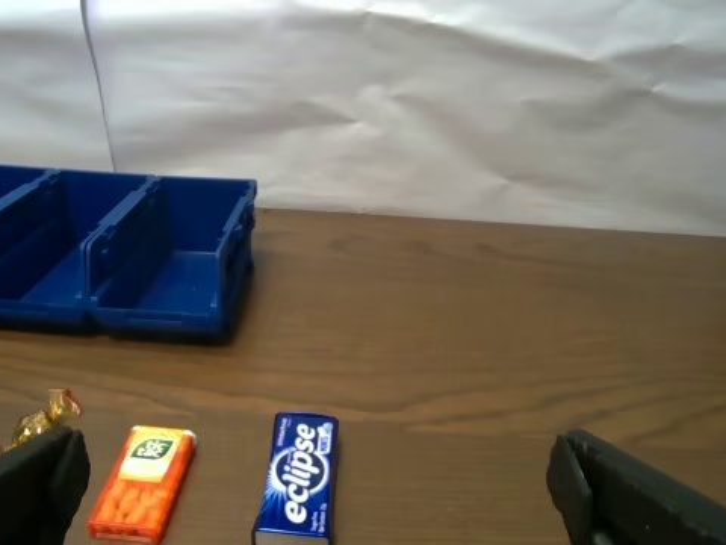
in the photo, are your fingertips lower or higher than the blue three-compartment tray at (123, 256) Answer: The fingertips are lower in the photo.
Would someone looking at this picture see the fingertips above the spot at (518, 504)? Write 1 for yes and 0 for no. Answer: 1.
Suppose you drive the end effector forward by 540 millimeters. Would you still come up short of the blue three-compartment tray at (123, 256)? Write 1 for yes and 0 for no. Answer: 0
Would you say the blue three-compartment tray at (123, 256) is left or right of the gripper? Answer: In this image, the blue three-compartment tray at (123, 256) sits on the gripper's left.
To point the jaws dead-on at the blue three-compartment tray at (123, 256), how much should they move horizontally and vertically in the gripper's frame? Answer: To line the gripper up with the blue three-compartment tray at (123, 256) in its own frame, it should move 166 millimeters left and 99 millimeters down.
